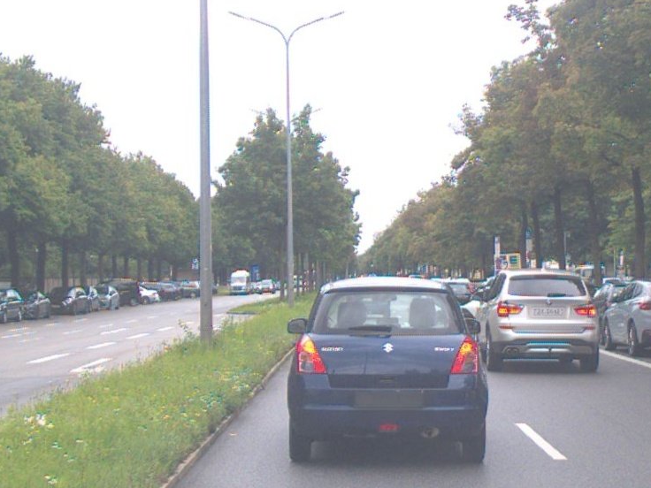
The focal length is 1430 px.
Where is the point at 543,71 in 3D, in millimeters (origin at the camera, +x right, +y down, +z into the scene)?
(7970, -5996, 51904)

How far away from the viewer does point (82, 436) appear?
10.4 meters

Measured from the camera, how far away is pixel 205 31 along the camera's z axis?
22109 millimetres

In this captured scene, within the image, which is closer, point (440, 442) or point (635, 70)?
point (440, 442)

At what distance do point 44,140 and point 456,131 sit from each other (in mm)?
22250

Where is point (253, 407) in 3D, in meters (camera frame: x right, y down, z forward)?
(-0.84, 1.83, 16.71)

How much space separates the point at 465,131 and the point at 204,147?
53.3 meters

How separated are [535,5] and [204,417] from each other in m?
41.3

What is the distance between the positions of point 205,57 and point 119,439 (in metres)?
12.0

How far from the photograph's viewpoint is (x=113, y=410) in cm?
1265

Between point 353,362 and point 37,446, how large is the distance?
2.71 meters

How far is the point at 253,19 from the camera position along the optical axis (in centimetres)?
5074

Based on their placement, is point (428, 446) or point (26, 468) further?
point (428, 446)

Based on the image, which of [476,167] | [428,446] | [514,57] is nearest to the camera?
[428,446]

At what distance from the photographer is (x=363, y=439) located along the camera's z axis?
11.1 meters

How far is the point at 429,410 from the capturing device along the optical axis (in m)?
10.9

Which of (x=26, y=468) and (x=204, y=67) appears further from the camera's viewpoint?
(x=204, y=67)

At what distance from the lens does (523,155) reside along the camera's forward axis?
175 ft

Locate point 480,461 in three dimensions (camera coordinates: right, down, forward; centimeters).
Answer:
(123, 165, 1131)

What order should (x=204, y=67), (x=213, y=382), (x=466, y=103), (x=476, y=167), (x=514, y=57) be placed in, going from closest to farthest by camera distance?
(x=213, y=382)
(x=204, y=67)
(x=514, y=57)
(x=476, y=167)
(x=466, y=103)

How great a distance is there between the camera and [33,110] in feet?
232

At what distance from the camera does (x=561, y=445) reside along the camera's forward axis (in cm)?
1322

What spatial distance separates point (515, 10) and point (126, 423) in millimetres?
42340
